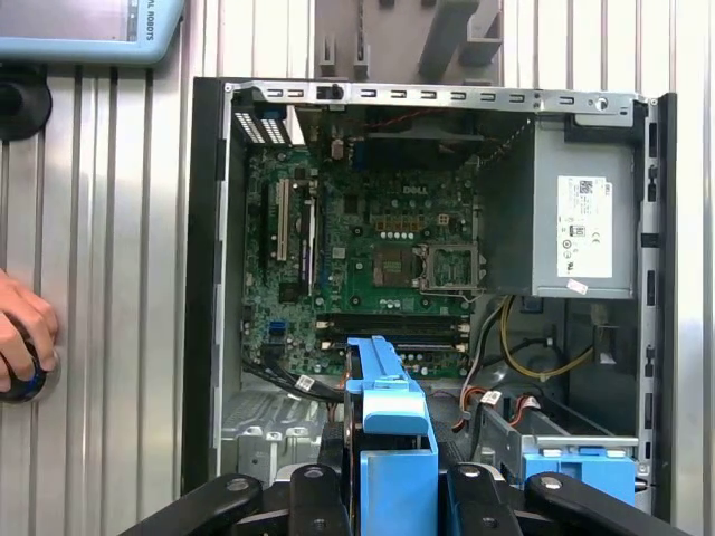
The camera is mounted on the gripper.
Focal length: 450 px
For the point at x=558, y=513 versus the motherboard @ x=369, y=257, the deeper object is the motherboard @ x=369, y=257.
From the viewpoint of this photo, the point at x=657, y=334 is 32.6 centimeters away.
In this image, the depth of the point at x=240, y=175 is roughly 46.0 centimeters.
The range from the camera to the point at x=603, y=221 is 33.8 centimeters.
